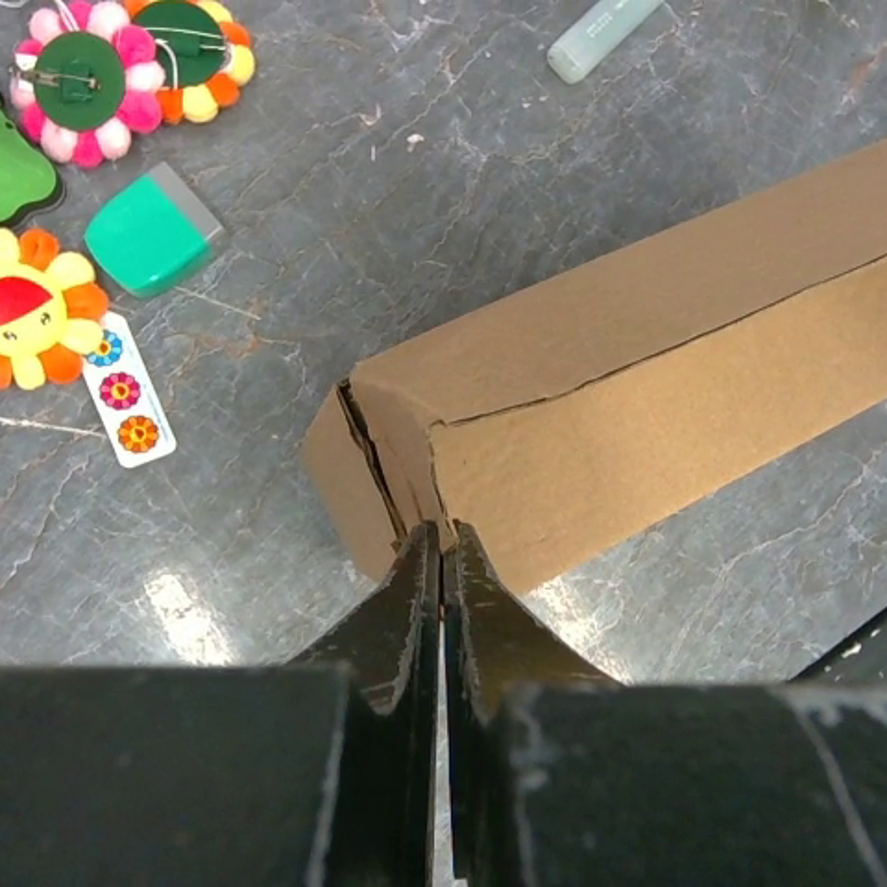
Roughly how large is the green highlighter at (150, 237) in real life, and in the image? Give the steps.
Physical size: about 5.2 cm
Edge pixels: (107, 274), (198, 198)
Size in the image = sqrt((198 - 107)^2 + (274 - 198)^2) = 119 px
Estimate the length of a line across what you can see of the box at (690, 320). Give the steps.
Physical size: about 7.0 cm
Edge pixels: (652, 237), (757, 466)
Size in the image = sqrt((757 - 652)^2 + (466 - 237)^2) = 252 px
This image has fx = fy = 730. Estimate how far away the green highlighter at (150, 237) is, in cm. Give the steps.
Distance = focal length * physical size / size in the image = 730 * 5.2 / 119 = 31.9 cm
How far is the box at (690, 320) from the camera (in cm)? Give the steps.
Distance = focal length * physical size / size in the image = 730 * 7.0 / 252 = 20.3 cm
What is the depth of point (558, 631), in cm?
37.0
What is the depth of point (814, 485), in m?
0.405
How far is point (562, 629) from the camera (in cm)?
37.0
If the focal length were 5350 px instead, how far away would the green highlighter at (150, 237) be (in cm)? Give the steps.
Distance = focal length * physical size / size in the image = 5350 * 5.2 / 119 = 233.8 cm
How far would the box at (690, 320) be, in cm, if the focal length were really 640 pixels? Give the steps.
Distance = focal length * physical size / size in the image = 640 * 7.0 / 252 = 17.8 cm
